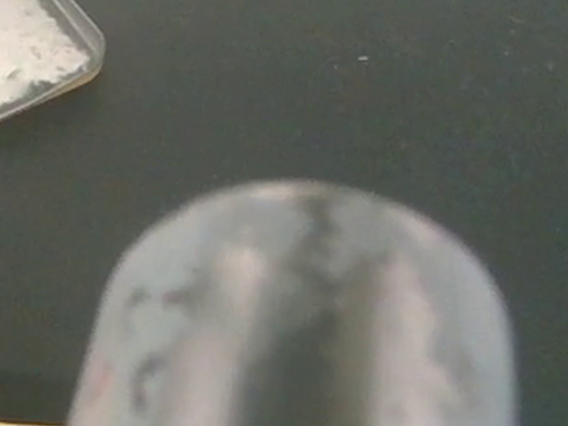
(1) From the camera, how far is point <189, 155>? Roughly is fine.
Solution: ~16 in
(2) From the camera, how far is point <84, 113>? Roughly is fine.
Solution: ~16 in
(3) From the camera, how far is point <493, 264>? Roughly is fine.
Solution: ~16 in
(4) From the camera, how far is point <107, 217>? Roughly is fine.
Solution: ~15 in
